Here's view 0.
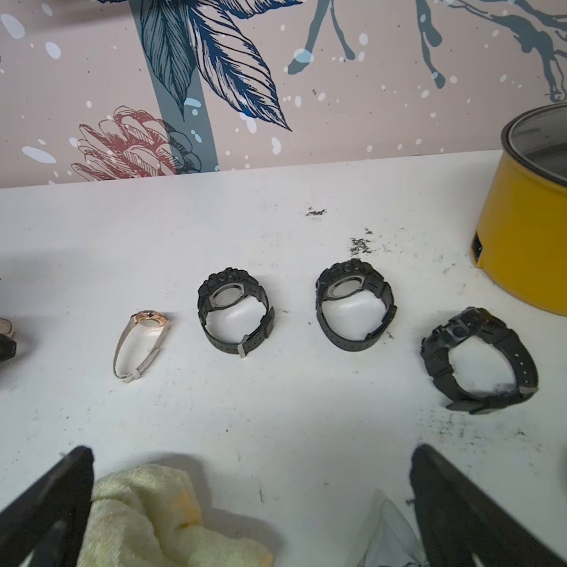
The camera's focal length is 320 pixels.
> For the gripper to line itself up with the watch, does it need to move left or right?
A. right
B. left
A
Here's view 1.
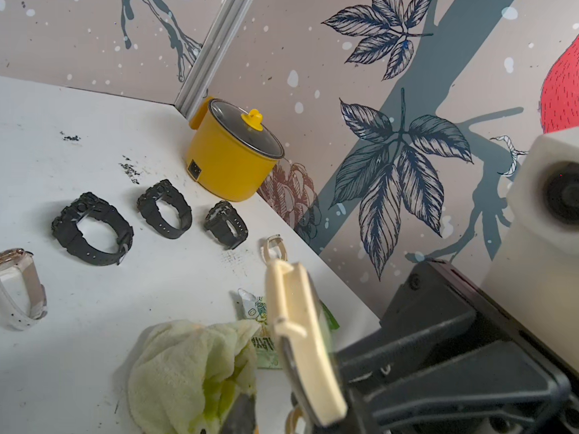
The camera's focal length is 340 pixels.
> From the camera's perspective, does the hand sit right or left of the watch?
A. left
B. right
B
